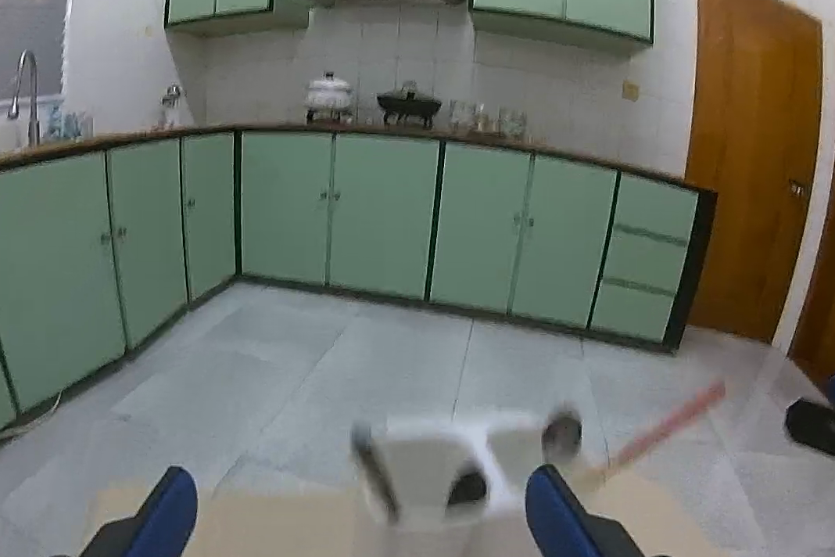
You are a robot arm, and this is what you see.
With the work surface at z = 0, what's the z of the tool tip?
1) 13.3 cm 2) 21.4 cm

2

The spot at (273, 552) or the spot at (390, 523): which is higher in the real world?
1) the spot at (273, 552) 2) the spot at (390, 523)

2

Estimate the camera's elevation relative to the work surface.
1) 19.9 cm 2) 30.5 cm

2

